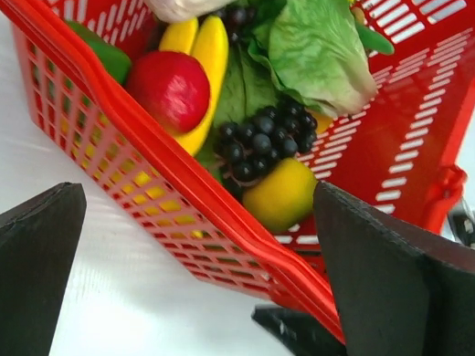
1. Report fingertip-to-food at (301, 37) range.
approx 25 cm
